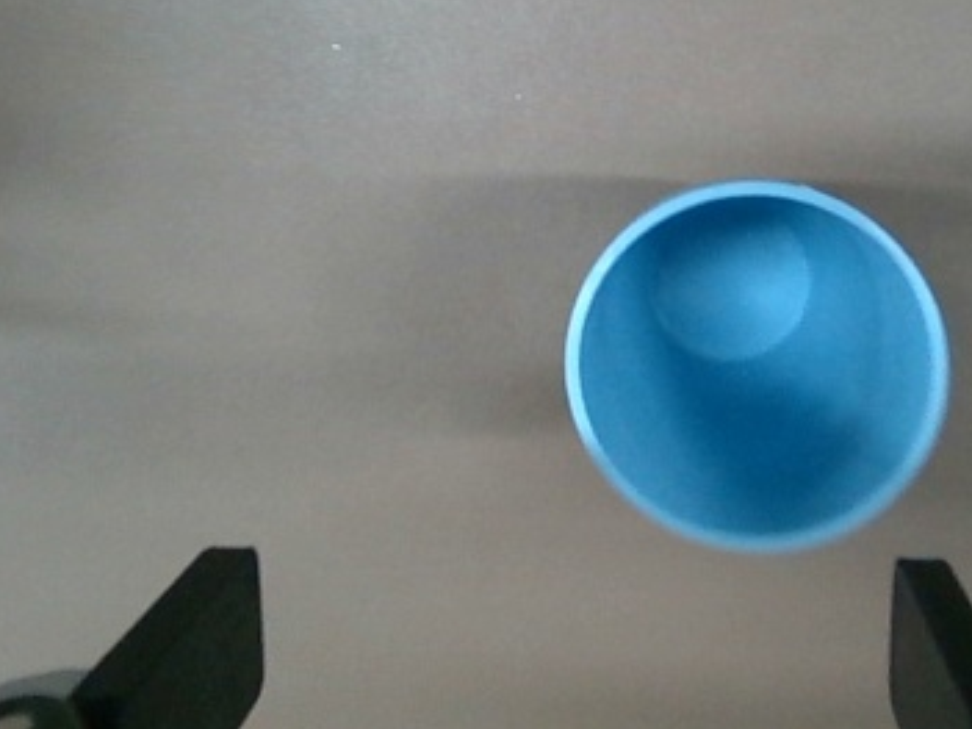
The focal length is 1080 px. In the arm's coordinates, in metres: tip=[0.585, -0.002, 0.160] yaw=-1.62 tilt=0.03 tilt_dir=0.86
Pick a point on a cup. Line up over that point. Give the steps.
Cup: at (757, 353)
Spot straight below the gripper: (601, 492)
Error right in the image ~ 0.041 m
Error up in the image ~ 0.007 m
Image right, in the arm's axes = (cos(yaw), sin(yaw)) = (cos(-1.62), sin(-1.62)) = (-0.049, -0.999)
Image up, in the arm's axes = (-sin(yaw), cos(yaw)) = (0.999, -0.049)
Move = error right * image right + error up * image up = 0.041 * (-0.049, -0.999) + 0.007 * (0.999, -0.049) = (0.005, -0.041) m
Target = tip + move = (0.585, -0.002) + (0.005, -0.041) = (0.590, -0.043) m
Distance to move = sqrt(0.005**2 + (-0.041)**2) = 0.041 m
Lined up already (within 0.02 m)? 0.041 >= 0.02, so no
